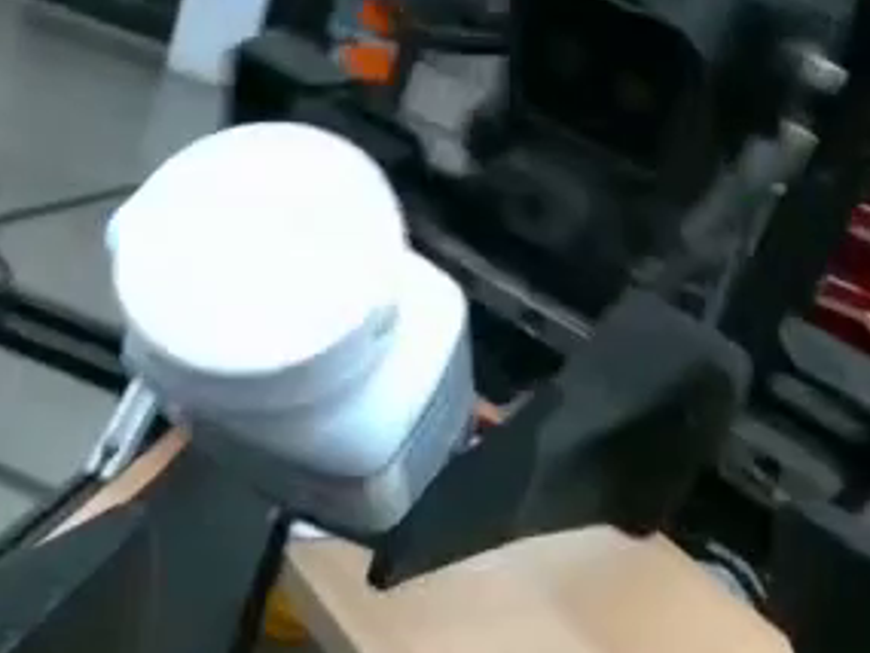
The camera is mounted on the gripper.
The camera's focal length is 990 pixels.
Prompt: If the image is revealed gradually from the bottom up, which of the white cap at column 257, row 245 or the white bottle at column 297, row 349 appears last?
Response: The white cap

Prompt: If the items were listed from top to bottom as they appear in the image, would the white bottle at column 297, row 349 come after the white cap at column 257, row 245?
Response: Yes

Prompt: After a horizontal flip (left swapped with right), which half of the image would the white cap at column 257, row 245 be in, right or left?
Response: Right

